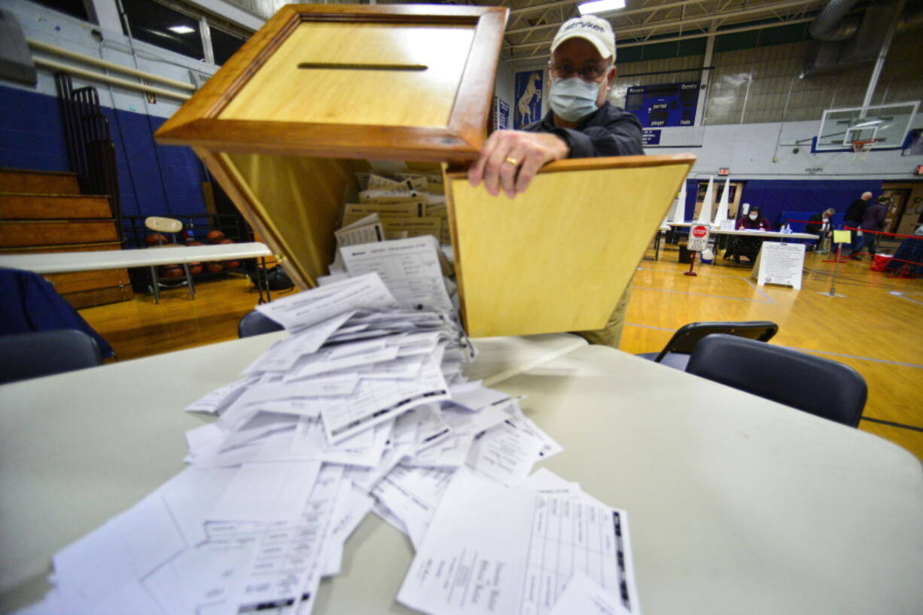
Camera distance of the white ballot paper at (516, 550)?
Options: 0.33 m | 0.49 m | 0.23 m | 0.72 m
Answer:
0.49 m
The eyeglasses: how long?
Options: 0.27 m | 0.07 m | 0.14 m
Answer:
0.14 m
So how far is the white ballot paper at (516, 550) from the eyeglasses at (581, 71)?
Options: 1.63 m | 1.10 m
Answer:
1.10 m
Now determine: the wooden box lid at (558, 241) or the white baseball cap, which is farther from the camera?
Options: the white baseball cap | the wooden box lid
Answer:
the white baseball cap
